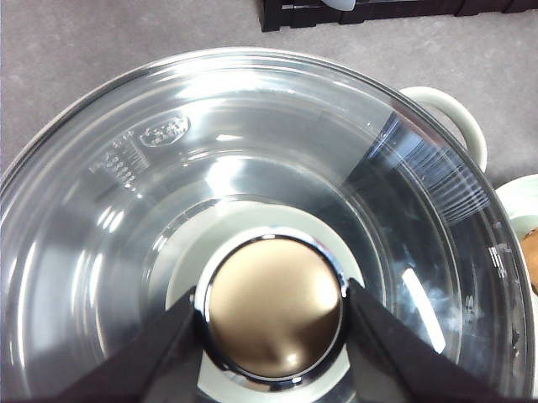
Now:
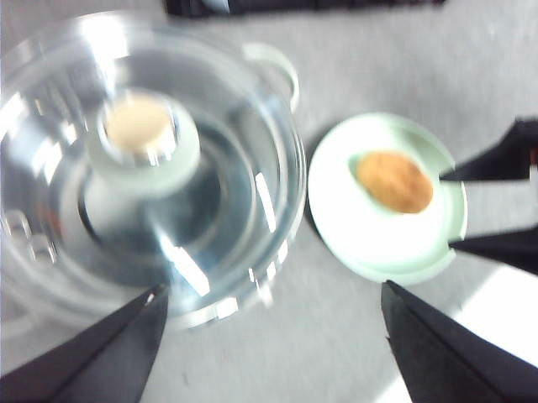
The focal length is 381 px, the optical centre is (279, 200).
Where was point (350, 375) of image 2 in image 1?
out of view
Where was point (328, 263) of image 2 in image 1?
hidden
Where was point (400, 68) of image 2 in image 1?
out of view
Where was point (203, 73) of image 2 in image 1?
[337, 129]
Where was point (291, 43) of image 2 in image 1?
[424, 58]
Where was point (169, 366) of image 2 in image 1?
out of view
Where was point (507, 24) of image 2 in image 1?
out of view
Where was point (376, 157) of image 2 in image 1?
out of view
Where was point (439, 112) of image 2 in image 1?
out of view
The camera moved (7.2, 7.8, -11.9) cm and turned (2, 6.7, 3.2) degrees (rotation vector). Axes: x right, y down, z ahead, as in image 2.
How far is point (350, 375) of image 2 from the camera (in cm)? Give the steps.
Same point in image 1: out of view, so can't triangulate
Depth ≈ 41.3 cm
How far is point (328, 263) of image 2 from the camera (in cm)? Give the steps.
Same point in image 1: hidden, so can't triangulate
Depth ≈ 44.0 cm
